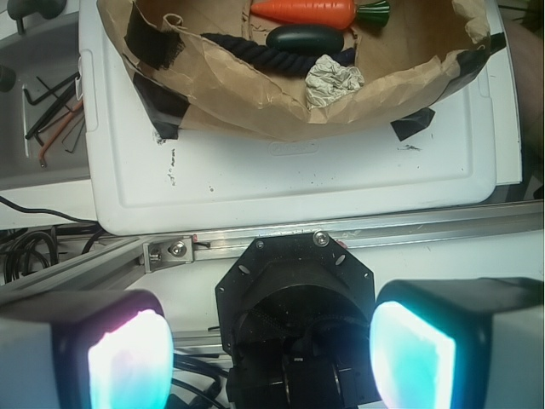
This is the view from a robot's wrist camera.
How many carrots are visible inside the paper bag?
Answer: There is one carrot visible inside the paper bag.
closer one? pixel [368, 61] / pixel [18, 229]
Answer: pixel [368, 61]
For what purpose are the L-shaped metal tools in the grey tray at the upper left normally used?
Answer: Turning hex-socket screws
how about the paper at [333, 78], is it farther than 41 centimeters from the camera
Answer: No
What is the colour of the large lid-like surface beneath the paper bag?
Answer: The large lid-like surface beneath the paper bag is white.
